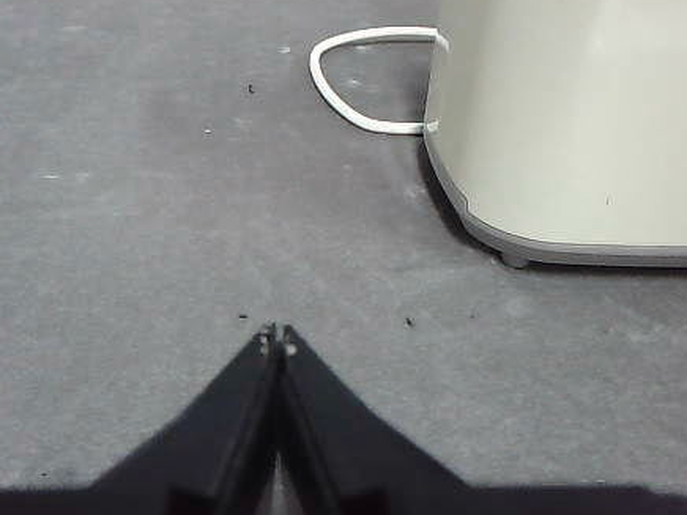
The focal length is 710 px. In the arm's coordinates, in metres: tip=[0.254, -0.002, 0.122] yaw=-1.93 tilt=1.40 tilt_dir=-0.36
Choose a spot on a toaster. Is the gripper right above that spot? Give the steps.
Toaster: at (612, 63)
Going straight down, the gripper lands: below the image
Offset right in the image ≈ 0.128 m
Offset up in the image ≈ 0.163 m
Image right, in the arm's axes = (cos(yaw), sin(yaw)) = (cos(-1.93), sin(-1.93)) = (-0.352, -0.936)
Image up, in the arm's axes = (-sin(yaw), cos(yaw)) = (0.936, -0.352)
Move = offset right · image right + offset up · image up = 0.128 · (-0.352, -0.936) + 0.163 · (0.936, -0.352) = (0.108, -0.177) m
Goal = tip + move = (0.254, -0.002) + (0.108, -0.177) = (0.362, -0.179) m
Length of the move = √(0.108² + (-0.177)²) = 0.207 m
Lined up (within 0.02 m)? 0.207 ≥ 0.02, so no
